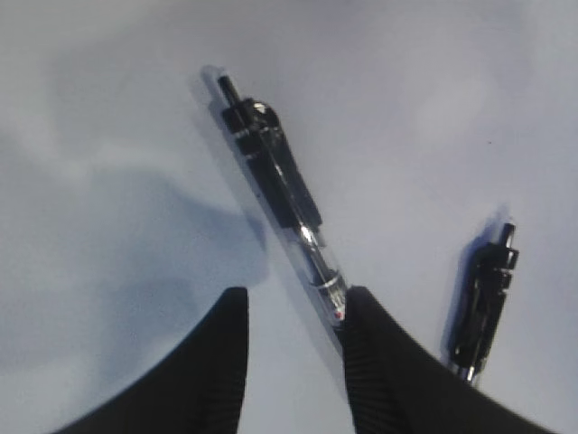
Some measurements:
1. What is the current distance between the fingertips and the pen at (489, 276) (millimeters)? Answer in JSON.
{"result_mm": 89}
